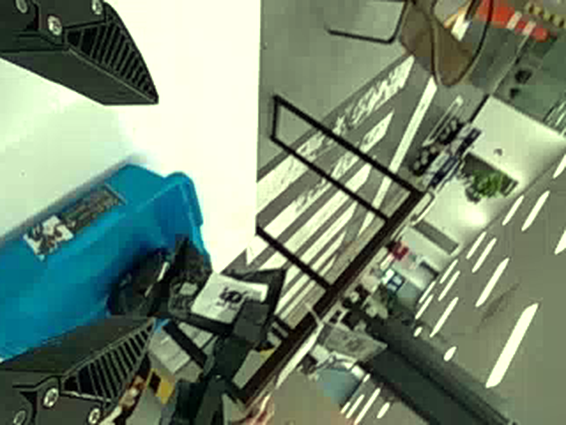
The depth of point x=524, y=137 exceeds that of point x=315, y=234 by 3.23 metres.
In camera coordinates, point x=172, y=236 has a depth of 0.56 metres.
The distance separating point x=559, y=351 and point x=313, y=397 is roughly 2.93 metres.
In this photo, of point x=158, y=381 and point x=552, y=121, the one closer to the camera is point x=158, y=381.
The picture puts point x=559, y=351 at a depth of 3.76 metres.
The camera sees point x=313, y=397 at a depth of 2.46 metres.
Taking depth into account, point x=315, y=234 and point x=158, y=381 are 2.79 metres apart.
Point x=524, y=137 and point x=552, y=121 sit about 0.64 metres from each other.
